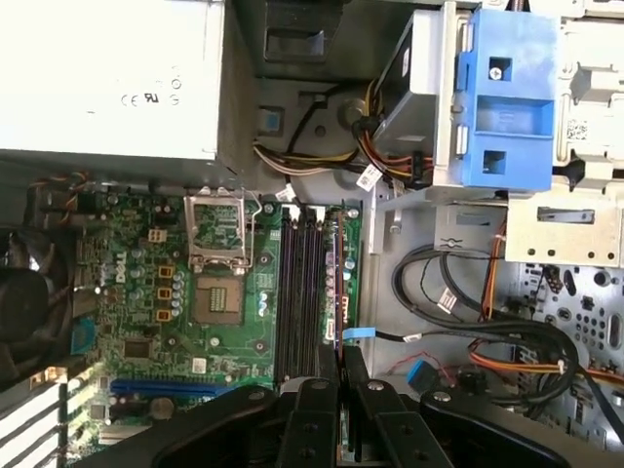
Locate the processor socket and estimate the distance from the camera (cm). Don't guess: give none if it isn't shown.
(216, 283), 32.4 centimetres
